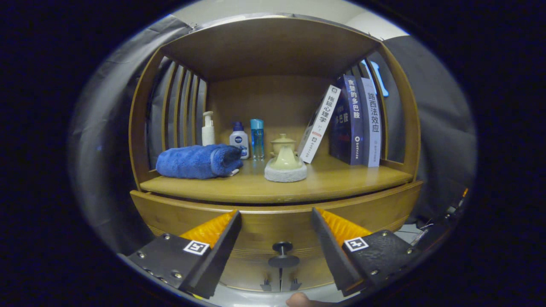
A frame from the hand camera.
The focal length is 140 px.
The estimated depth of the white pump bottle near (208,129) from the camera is 15.8 inches.
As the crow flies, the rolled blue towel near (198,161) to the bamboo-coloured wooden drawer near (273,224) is 6.7 inches.
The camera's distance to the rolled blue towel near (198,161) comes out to 8.5 inches.
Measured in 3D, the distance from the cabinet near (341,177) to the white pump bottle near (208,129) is 15.9 inches.
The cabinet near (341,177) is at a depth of 8.9 inches.
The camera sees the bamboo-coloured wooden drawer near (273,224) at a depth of 5.6 inches.
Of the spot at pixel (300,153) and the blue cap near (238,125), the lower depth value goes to the spot at pixel (300,153).
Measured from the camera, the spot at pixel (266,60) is 13.3 inches away.
